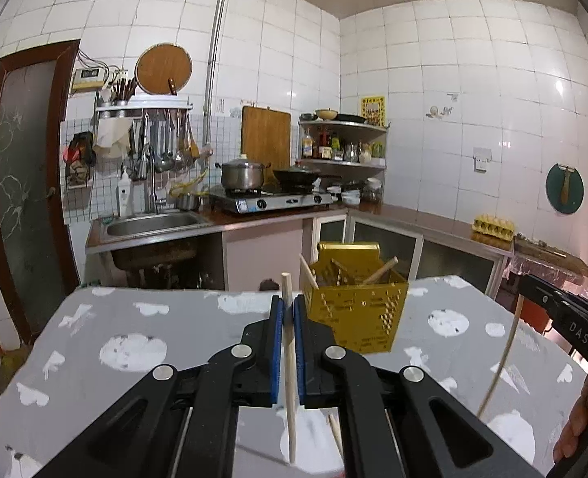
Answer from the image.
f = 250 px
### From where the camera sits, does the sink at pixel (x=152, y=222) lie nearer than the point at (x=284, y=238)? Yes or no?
Yes.

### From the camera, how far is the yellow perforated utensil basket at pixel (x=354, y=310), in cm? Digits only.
34.1

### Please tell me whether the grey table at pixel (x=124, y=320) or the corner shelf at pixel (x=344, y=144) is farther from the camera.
corner shelf

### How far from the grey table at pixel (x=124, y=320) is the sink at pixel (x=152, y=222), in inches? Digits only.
33.8

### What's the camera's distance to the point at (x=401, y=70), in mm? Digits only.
1630

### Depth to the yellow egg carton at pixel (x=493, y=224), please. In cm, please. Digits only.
116.7

